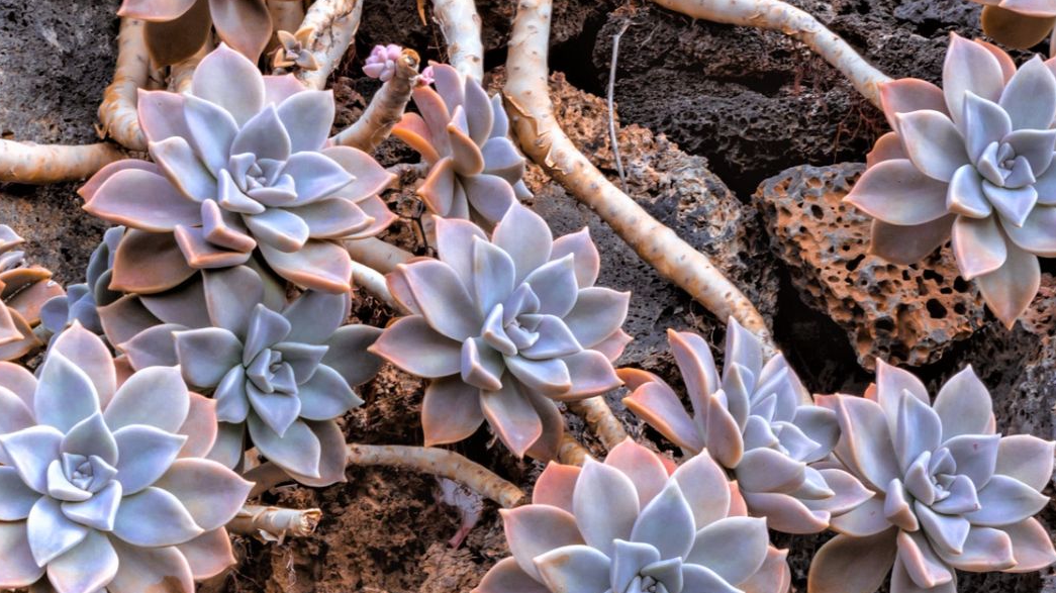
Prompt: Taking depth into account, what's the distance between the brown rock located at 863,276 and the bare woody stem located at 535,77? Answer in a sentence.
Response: I get 0.139 m.

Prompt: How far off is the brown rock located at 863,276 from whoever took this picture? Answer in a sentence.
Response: I'd say 0.671 m.

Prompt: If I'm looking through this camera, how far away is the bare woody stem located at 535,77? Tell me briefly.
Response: About 0.686 m.

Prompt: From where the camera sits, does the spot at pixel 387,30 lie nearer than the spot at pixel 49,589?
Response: no

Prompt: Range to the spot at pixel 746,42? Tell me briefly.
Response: Depth: 0.727 m.

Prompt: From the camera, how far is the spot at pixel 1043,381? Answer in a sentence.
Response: The depth is 0.663 m.

